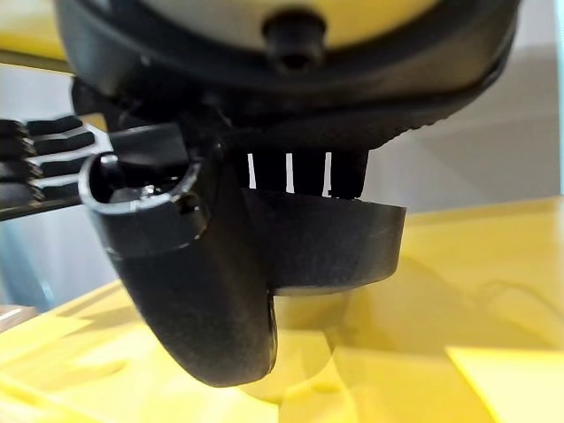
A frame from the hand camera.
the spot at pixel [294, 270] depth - 8.4 cm.
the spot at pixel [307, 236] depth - 8.4 cm.
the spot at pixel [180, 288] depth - 6.3 cm.
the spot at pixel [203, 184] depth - 5.9 cm.
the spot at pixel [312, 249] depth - 8.5 cm.
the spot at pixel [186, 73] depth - 5.1 cm.
